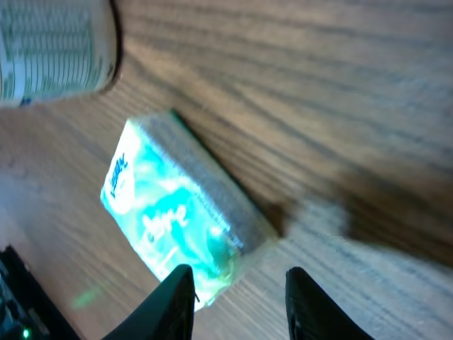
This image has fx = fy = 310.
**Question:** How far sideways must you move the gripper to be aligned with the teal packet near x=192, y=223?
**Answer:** left 19 mm

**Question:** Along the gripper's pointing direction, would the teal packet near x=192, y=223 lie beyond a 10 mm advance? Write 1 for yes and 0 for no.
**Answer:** 1

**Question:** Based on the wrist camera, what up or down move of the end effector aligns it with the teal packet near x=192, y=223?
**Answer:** up 4 mm

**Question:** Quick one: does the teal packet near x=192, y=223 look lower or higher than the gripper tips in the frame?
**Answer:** higher

